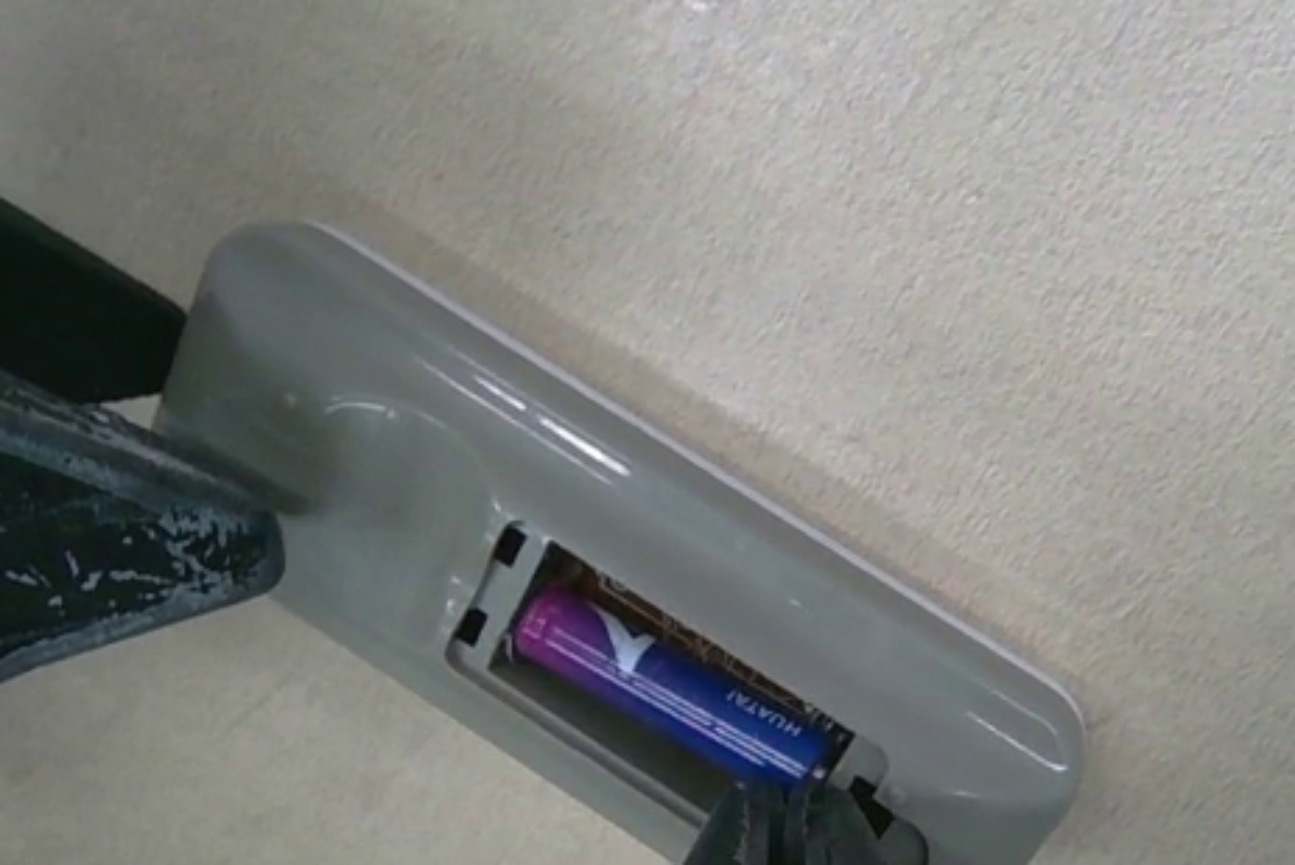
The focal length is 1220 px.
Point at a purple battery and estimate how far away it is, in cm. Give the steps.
Pixel: (762, 743)
Edges: (520, 613), (815, 768)
Apparent size = √((815 − 520)² + (768 − 613)²) = 333 px
True size ≈ 4.3 cm
Depth = focal length × true size / apparent size = 1220 × 4.3 / 333 = 15.8 cm
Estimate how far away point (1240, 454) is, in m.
0.149
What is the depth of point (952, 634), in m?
0.155
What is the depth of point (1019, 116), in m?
0.145
